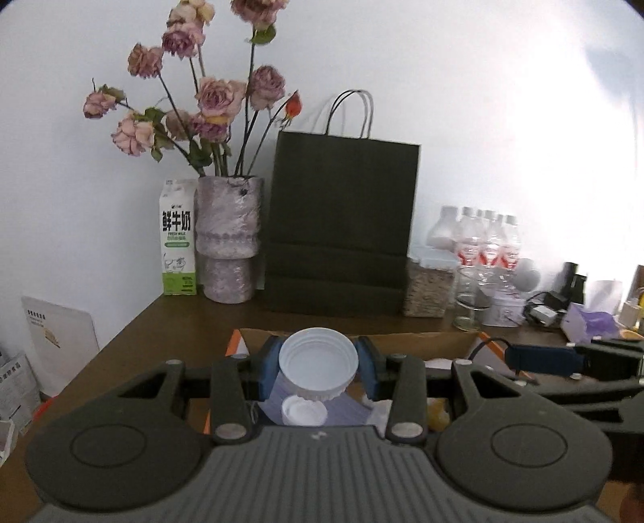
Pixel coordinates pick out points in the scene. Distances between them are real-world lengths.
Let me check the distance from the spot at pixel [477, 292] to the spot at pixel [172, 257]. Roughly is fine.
63 cm.

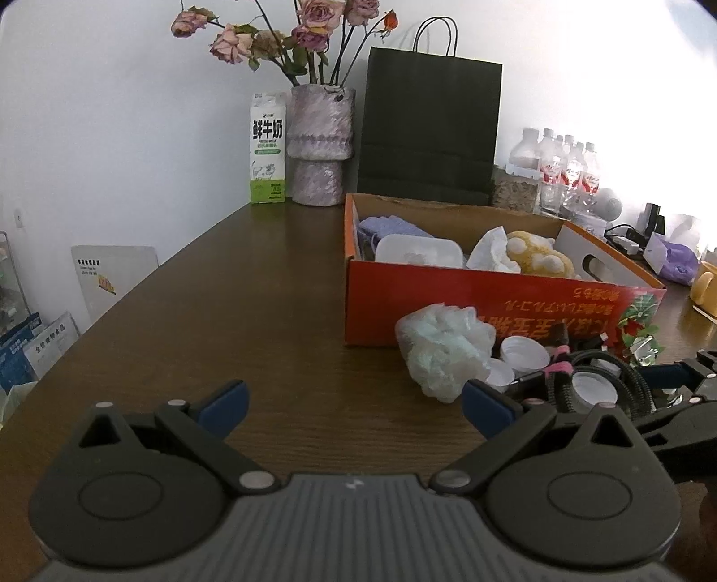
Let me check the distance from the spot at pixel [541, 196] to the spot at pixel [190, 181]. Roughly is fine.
83 cm.

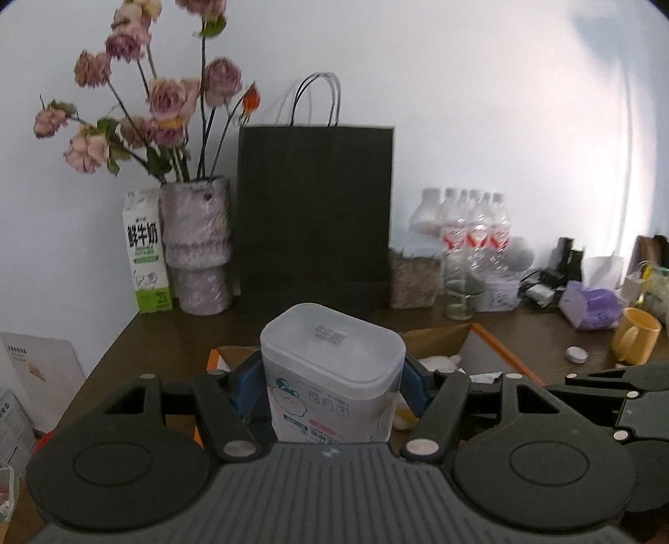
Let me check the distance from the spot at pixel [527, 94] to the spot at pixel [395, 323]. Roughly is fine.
63 cm.

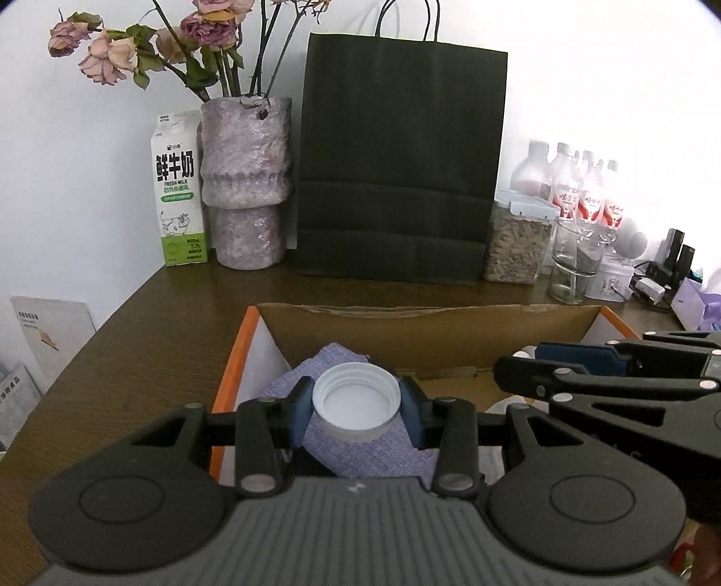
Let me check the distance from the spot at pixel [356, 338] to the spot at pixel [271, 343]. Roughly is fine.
7 cm.

